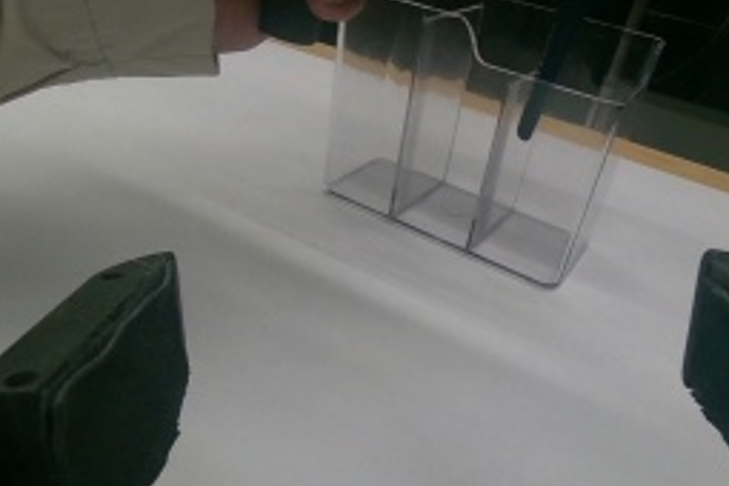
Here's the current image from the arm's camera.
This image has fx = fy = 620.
The real width of the organizer at (496,187) is roughly 12.7 cm.
